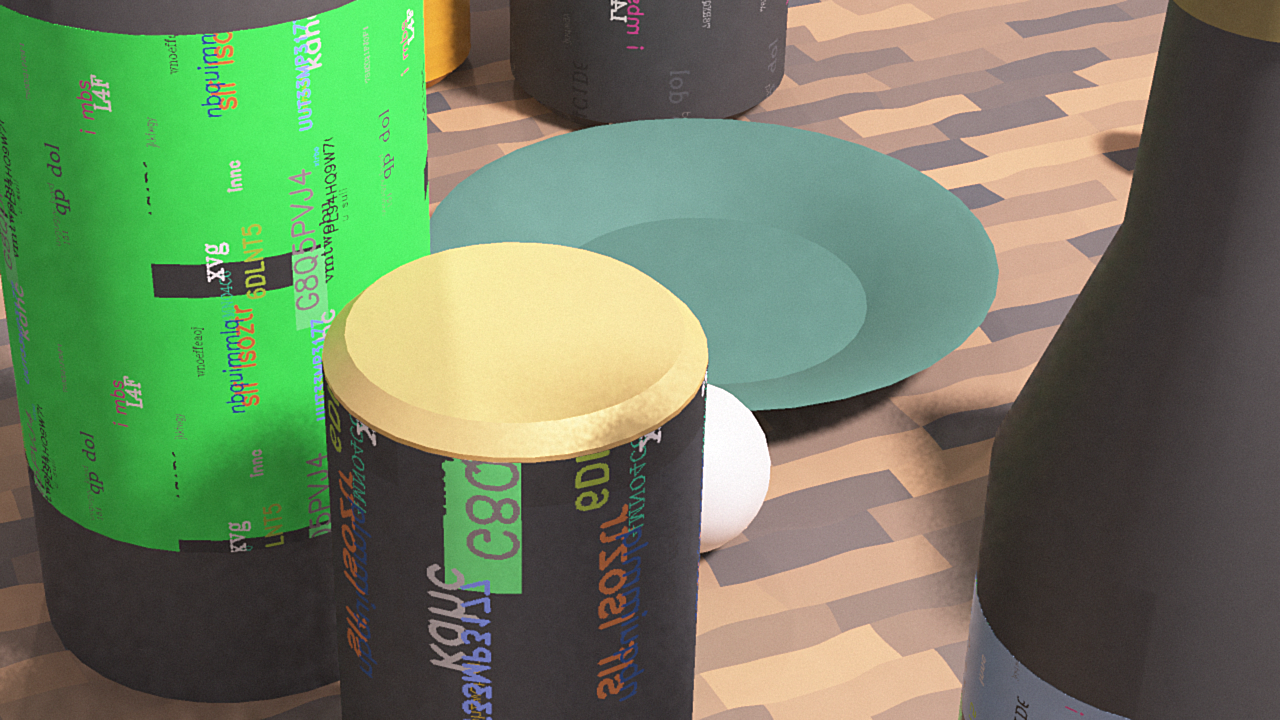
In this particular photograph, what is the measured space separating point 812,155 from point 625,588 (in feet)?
1.003

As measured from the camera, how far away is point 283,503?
49.3cm

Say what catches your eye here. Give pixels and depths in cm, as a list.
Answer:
- plate [754, 245]: 67.7 cm

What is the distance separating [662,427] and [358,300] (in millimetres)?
60

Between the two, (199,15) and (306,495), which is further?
(306,495)

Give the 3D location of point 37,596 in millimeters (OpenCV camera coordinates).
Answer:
(-135, 53, 546)

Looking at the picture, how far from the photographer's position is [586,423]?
394mm

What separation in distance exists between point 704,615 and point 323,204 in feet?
0.464

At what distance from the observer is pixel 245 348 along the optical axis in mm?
471

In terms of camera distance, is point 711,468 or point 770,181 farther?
point 770,181

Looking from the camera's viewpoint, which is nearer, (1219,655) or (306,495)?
(1219,655)

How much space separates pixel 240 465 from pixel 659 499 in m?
0.112

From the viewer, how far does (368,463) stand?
40.3 centimetres

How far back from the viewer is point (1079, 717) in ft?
1.147

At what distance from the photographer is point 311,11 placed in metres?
0.441

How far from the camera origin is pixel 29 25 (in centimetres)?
44.0

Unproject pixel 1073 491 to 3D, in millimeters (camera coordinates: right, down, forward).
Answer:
(60, 18, 338)

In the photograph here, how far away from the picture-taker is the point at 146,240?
1.497ft
